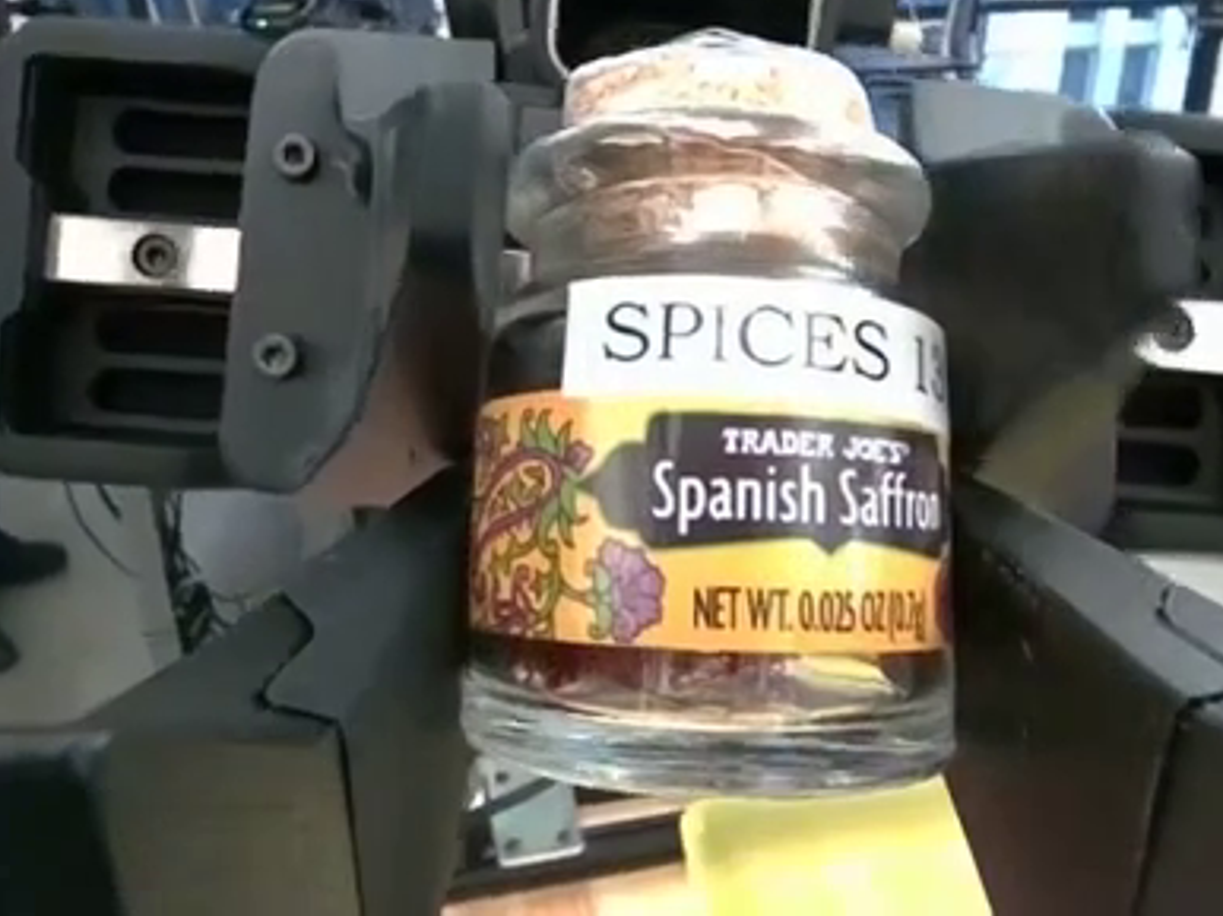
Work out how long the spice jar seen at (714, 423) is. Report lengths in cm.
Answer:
Around 6.0 centimetres.
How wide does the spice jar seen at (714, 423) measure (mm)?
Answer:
Around 38 millimetres.
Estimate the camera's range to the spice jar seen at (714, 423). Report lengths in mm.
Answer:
Around 76 millimetres.
